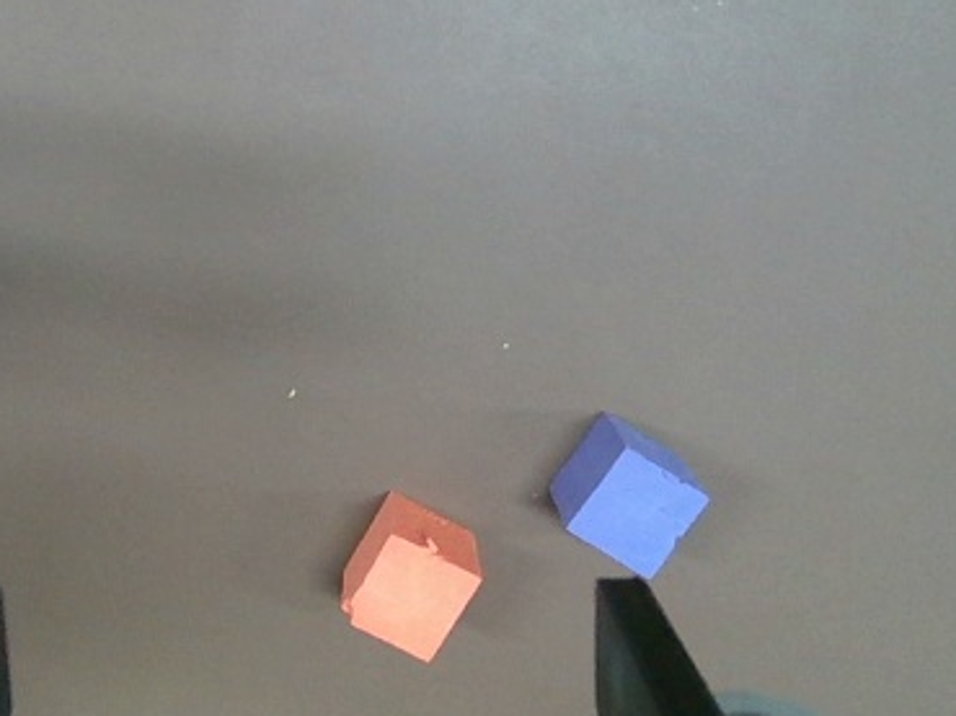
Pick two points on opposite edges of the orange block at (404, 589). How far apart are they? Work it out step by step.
Physical size ≈ 7.6 cm
Opposite edges: (379, 637), (443, 518)
Size in the image = √((443 − 379)² + (637 − 518)²) = 135 px
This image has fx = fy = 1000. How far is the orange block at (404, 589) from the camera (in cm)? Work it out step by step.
Distance = focal length × physical size ÷ size in the image = 1000 × 7.6 ÷ 135 = 56.3 cm
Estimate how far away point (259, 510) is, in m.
0.619
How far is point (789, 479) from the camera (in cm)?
60.9
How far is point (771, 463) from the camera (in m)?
0.607
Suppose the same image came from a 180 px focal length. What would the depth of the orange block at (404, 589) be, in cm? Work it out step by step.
Distance = focal length × physical size ÷ size in the image = 180 × 7.6 ÷ 135 = 10.1 cm
